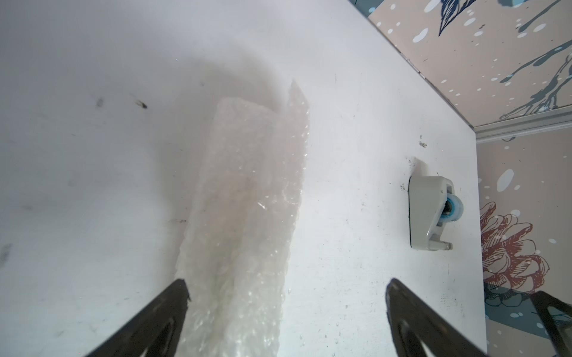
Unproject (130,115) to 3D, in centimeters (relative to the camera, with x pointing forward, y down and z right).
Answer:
(14.4, -4.0, -11.1)

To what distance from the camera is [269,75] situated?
0.701ft

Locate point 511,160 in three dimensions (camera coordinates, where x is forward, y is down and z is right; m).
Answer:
(0.583, -0.037, 0.660)

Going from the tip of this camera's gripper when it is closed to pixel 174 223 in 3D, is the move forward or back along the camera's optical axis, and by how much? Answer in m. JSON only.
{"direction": "forward", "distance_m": 0.058}

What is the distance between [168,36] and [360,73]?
25.9cm

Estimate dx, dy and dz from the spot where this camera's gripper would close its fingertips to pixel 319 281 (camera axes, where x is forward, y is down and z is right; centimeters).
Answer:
(13.0, 6.3, 3.9)

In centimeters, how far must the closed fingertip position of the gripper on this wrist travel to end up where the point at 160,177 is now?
11.9

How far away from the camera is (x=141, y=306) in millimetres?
138

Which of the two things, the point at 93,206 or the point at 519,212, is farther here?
the point at 519,212

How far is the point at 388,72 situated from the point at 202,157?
1.146 ft

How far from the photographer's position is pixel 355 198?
0.892 feet

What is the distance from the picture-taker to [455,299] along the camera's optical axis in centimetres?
41.8

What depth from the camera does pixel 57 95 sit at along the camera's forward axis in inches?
4.91

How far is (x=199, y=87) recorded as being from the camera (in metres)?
0.172

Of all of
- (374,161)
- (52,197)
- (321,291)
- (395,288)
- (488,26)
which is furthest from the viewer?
(488,26)

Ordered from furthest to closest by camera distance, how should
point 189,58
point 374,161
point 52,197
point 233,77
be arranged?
point 374,161, point 233,77, point 189,58, point 52,197

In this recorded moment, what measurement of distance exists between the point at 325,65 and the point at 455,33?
0.324m

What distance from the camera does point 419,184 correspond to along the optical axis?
34.3 centimetres

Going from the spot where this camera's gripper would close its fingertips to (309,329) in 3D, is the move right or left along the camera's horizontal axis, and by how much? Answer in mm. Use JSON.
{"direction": "right", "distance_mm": 25}

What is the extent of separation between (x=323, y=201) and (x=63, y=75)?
234 millimetres

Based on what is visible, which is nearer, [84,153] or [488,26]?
[84,153]

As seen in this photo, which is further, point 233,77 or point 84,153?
point 233,77

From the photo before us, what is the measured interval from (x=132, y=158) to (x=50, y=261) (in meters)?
0.070

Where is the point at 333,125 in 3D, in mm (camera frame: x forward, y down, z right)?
(261, -60, 63)

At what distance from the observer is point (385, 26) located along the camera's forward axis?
0.382m

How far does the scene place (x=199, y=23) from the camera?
0.583 feet

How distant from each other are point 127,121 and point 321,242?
0.208 metres
